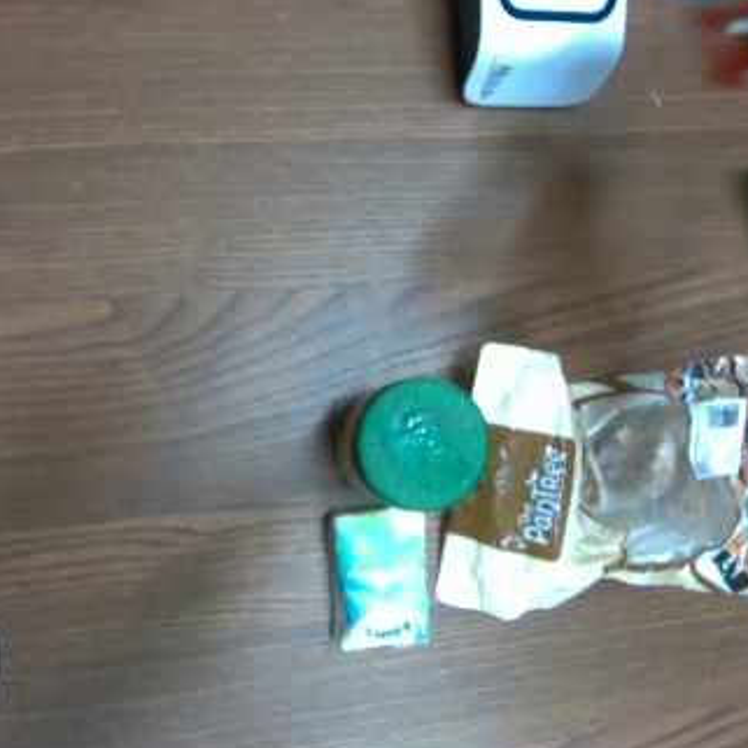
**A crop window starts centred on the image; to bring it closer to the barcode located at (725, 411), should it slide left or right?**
right

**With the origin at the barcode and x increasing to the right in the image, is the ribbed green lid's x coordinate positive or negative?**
negative

